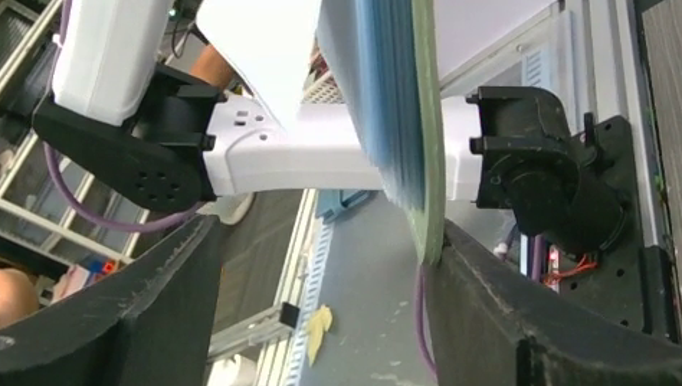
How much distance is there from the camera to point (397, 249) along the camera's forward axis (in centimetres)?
73.1

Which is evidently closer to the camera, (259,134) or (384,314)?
(259,134)

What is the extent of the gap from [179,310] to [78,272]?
3858 mm

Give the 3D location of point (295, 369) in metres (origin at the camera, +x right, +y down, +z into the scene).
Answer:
(-0.056, 0.217, 0.787)

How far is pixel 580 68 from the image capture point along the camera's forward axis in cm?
61.3

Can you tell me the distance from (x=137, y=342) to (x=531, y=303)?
0.055 meters

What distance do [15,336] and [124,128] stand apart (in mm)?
366

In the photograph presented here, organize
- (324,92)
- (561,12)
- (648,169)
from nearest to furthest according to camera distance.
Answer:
(648,169), (561,12), (324,92)

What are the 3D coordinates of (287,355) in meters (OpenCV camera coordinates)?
(-0.070, 0.208, 0.820)

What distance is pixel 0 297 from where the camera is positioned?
0.949m

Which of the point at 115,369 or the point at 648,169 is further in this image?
the point at 648,169

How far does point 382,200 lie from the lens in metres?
0.812

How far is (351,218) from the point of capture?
862 mm

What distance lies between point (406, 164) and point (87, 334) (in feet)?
0.250

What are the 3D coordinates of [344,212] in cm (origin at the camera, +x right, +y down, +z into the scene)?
(0.5, 2.6, 88.5)

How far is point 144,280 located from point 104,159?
0.352m

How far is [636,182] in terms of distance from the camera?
488mm

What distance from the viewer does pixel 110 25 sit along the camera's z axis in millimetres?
364

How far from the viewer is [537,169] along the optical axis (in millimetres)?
419

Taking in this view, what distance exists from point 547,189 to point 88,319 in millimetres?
382

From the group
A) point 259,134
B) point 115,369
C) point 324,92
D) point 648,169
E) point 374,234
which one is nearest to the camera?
point 115,369

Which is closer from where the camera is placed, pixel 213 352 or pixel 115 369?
pixel 115 369

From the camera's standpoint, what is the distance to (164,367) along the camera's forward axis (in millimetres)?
97
